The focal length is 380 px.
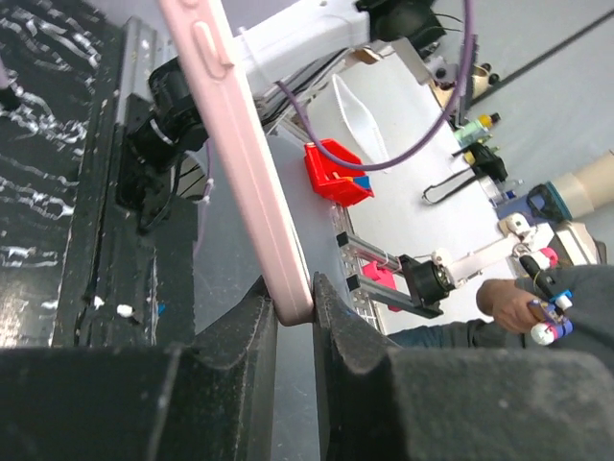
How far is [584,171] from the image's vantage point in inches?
74.28

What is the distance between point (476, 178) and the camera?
2233 millimetres

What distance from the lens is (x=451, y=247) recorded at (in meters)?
2.211

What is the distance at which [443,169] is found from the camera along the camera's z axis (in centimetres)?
236.8

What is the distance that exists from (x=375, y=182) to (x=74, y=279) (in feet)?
7.925

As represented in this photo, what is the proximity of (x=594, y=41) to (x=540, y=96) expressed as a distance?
412mm

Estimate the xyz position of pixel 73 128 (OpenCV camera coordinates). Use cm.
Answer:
(-27.2, -12.6, 44.6)

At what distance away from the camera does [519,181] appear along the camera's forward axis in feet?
7.435

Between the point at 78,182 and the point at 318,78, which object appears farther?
the point at 318,78

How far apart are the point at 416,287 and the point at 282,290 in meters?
0.915

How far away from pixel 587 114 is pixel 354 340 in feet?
9.225

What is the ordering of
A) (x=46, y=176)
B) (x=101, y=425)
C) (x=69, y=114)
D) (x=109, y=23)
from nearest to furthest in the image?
(x=101, y=425) < (x=46, y=176) < (x=69, y=114) < (x=109, y=23)

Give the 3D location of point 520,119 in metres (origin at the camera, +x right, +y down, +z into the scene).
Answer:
(1.434, -0.741, 2.418)

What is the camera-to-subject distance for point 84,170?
17.00 inches

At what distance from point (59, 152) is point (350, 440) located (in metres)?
0.470

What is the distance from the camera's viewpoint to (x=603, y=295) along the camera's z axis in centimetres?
88.6

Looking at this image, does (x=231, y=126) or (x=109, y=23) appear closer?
(x=231, y=126)

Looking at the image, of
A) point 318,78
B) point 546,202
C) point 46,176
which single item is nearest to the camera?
point 46,176

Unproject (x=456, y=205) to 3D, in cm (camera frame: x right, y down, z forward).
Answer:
(94.3, -17.2, 226.0)

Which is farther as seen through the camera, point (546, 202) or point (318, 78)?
point (546, 202)

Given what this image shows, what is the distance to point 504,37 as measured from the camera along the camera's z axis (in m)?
2.590

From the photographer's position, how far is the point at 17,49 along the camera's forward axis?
1.432 ft

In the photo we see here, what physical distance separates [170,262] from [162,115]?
175 millimetres
